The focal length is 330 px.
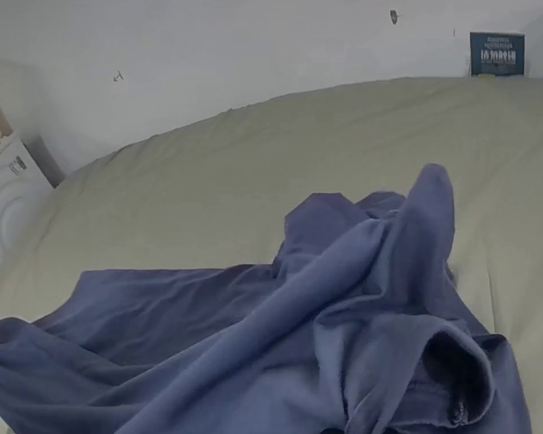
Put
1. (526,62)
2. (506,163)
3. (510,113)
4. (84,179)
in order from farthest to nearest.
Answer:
(84,179) → (526,62) → (510,113) → (506,163)

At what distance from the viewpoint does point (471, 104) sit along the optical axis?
0.592 meters

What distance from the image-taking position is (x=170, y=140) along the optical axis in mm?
1037

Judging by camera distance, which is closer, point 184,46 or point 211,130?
point 211,130

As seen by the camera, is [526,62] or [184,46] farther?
[184,46]

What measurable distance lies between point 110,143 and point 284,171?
1125 millimetres

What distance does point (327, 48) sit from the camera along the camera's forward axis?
37.65 inches

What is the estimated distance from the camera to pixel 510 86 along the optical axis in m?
0.646

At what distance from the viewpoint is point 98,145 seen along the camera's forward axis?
1399mm

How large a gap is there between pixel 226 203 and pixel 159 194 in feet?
0.775

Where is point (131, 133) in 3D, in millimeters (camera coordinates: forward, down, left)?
(1322, -370, 602)

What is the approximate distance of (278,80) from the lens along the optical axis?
41.74 inches

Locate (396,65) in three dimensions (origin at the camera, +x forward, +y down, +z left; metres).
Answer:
(0.926, -0.496, -0.354)

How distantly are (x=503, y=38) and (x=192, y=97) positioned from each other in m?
1.043

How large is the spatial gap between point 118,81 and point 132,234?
0.868m

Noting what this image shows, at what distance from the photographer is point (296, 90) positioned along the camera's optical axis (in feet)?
3.506

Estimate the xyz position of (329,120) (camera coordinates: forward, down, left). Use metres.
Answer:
(0.710, -0.218, -0.118)

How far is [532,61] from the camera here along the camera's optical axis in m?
0.746

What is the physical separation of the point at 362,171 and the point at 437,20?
0.694 metres

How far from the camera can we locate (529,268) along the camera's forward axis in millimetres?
265

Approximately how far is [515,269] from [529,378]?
0.125m

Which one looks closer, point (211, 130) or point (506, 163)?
point (506, 163)

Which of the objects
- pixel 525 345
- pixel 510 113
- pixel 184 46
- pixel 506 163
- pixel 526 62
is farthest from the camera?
pixel 184 46
